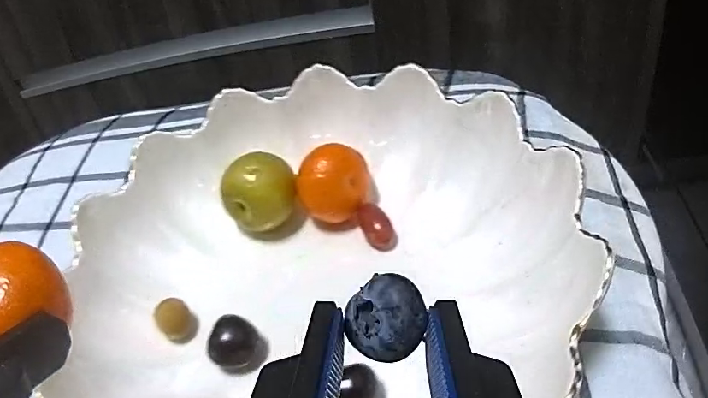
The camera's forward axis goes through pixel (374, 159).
[request] Using a camera-centered coordinate system with x right, y down, z forward, where is the blueberry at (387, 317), in cm?
[reply] (0.1, 3.1, 11.2)
